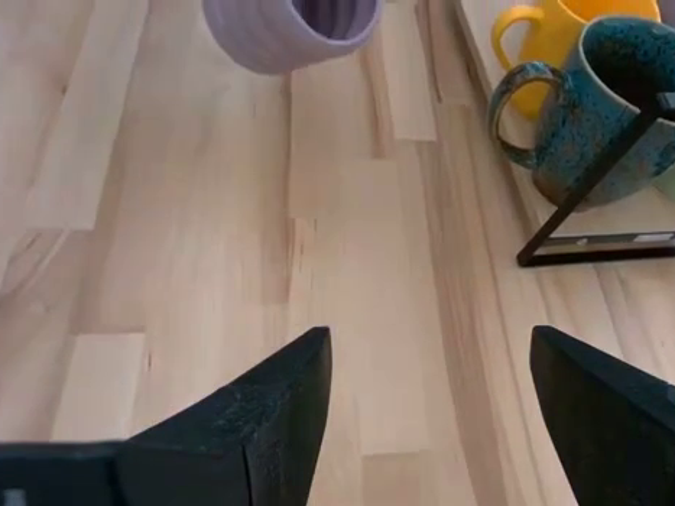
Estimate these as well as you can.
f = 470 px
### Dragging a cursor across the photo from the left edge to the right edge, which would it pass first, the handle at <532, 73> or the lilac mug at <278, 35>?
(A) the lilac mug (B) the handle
(A) the lilac mug

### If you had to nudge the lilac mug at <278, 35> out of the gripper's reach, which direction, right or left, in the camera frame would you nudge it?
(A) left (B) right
(A) left

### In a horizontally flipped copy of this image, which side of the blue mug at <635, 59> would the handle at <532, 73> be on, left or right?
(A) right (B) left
(A) right

